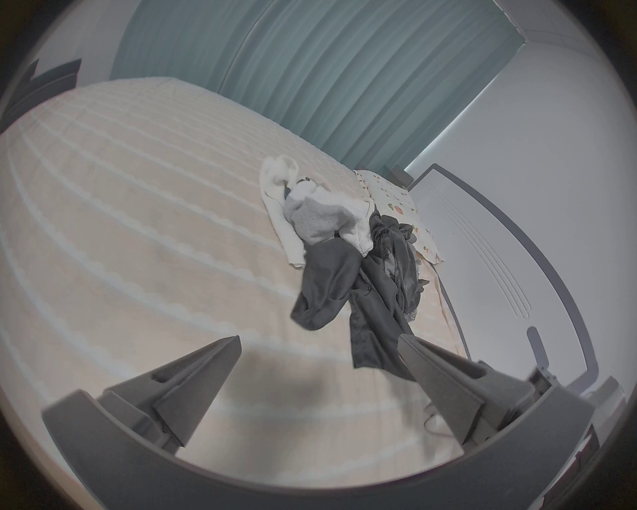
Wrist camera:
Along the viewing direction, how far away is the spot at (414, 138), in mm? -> ~1206 mm
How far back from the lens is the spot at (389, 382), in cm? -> ~24.3 cm
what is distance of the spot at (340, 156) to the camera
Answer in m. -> ~1.383 m
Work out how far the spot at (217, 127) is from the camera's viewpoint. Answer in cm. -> ~45.9 cm
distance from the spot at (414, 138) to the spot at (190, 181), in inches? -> ~66.7 in
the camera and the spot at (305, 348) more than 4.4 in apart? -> yes
